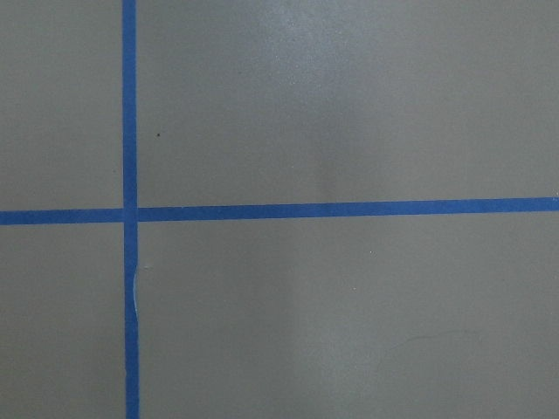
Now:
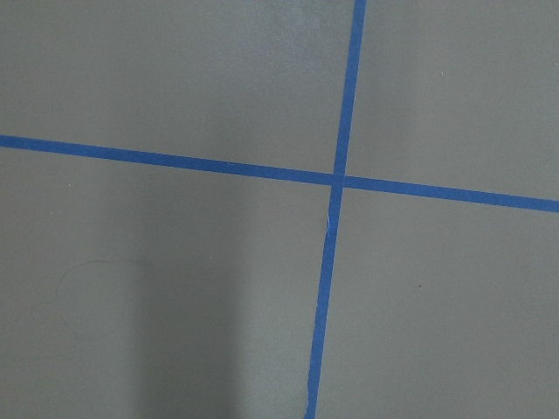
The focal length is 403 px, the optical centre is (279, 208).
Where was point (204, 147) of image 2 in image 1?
[516, 183]
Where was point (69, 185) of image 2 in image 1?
[365, 251]
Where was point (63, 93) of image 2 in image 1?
[342, 144]
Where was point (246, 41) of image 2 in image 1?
[545, 53]
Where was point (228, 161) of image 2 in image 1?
[546, 196]
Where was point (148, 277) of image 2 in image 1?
[473, 346]
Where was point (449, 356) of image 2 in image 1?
out of view
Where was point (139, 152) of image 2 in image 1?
[442, 200]
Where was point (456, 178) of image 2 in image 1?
out of view
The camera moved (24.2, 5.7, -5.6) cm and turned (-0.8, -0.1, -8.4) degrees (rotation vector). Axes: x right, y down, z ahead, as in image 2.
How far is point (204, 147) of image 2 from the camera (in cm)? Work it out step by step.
Match in image 1: (516, 183)
Lens distortion: small
Without the rotation = (516, 183) rotated by (0.8, 0.1, 8.4) degrees = (519, 212)
Shift in x = 519 - 204 = 315 px
Pixels from centre = 519 - 279 = 240 px
Depth = (focal length * move right - pixels from centre * move ahead) / shift = (403 * 24.2 - 240 * (-5.6)) / 315 = (9752.6 - (-1344)) / 315 = 11096.6 / 315 = 35.2 cm
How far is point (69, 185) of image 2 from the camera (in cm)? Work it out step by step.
Match in image 1: (365, 251)
Lens distortion: small
Without the rotation = (365, 251) rotated by (0.8, 0.1, 8.4) degrees = (359, 257)
Shift in x = 359 - 69 = 290 px
Pixels from centre = 359 - 279 = 80 px
Depth = (focal length * move right - pixels from centre * move ahead) / shift = (403 * 24.2 - 80 * (-5.6)) / 290 = (9752.6 - (-448)) / 290 = 10200.6 / 290 = 35.2 cm
